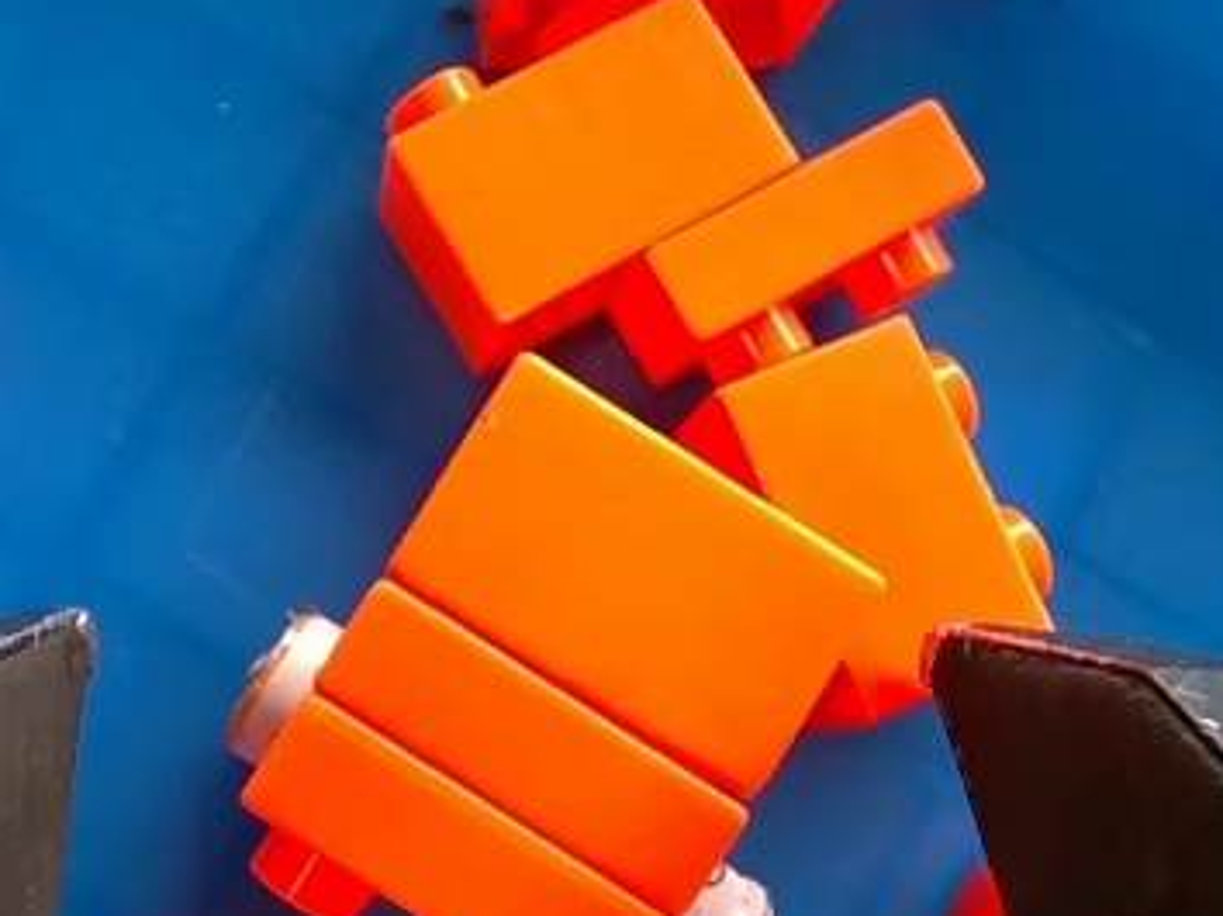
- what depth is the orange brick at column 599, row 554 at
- Roughly 104 mm.
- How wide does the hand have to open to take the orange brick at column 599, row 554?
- Roughly 20 mm.
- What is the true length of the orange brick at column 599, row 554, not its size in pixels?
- Roughly 32 mm.
